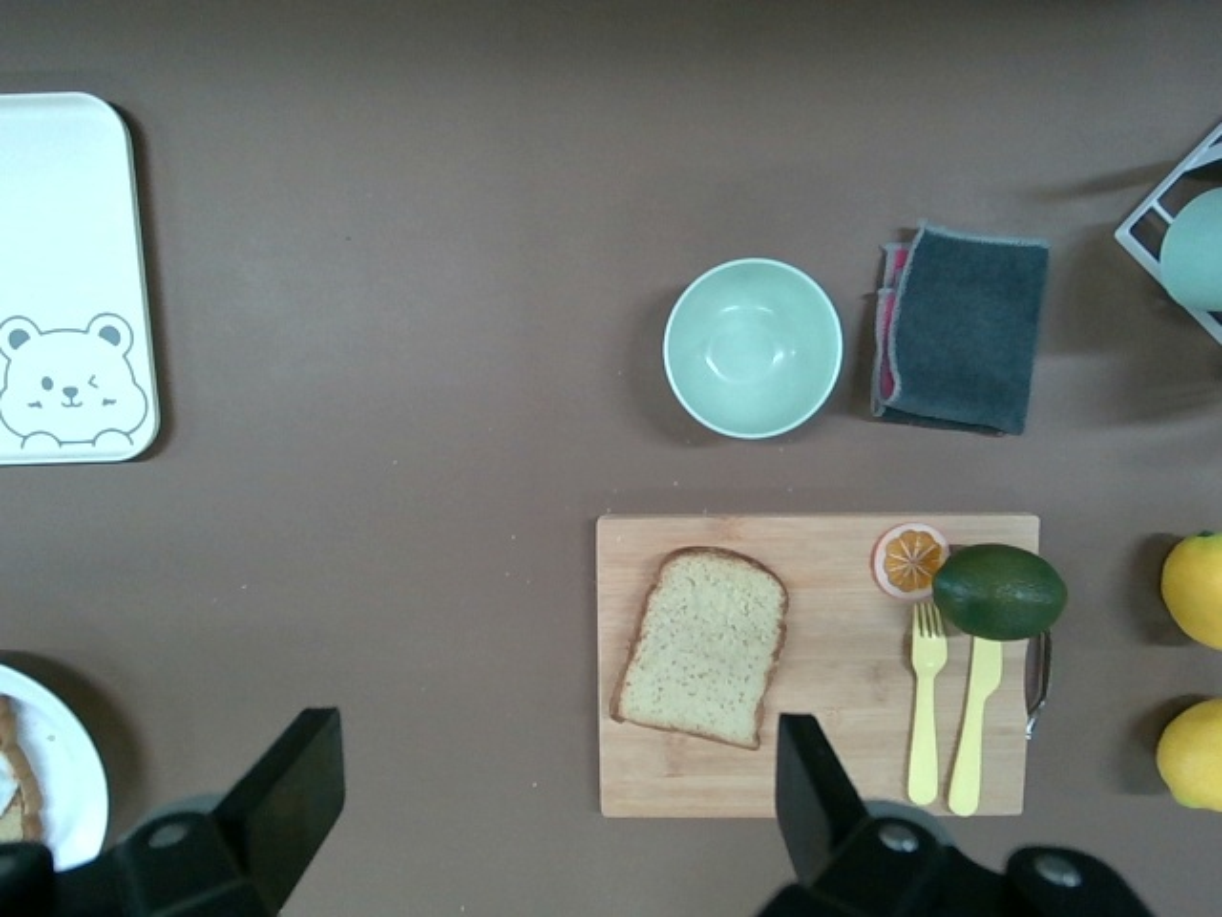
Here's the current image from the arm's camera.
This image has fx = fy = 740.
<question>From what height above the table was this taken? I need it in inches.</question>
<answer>22.0 inches.</answer>
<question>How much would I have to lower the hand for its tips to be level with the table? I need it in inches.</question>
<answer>15.8 inches.</answer>
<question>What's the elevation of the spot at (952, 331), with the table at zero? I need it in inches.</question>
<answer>0.8 inches.</answer>
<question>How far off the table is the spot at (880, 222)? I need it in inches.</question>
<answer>0.0 inches.</answer>
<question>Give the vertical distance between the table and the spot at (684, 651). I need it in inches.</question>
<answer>1.0 inches.</answer>
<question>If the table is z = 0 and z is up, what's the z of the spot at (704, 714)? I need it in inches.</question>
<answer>0.9 inches.</answer>
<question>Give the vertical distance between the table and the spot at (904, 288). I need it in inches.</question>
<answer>0.8 inches.</answer>
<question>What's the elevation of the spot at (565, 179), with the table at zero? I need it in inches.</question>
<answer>0.0 inches.</answer>
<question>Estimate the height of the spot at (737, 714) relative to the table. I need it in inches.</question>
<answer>0.8 inches.</answer>
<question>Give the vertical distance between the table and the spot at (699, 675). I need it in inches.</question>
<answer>1.0 inches.</answer>
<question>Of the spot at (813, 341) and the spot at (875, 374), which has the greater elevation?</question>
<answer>The spot at (813, 341).</answer>
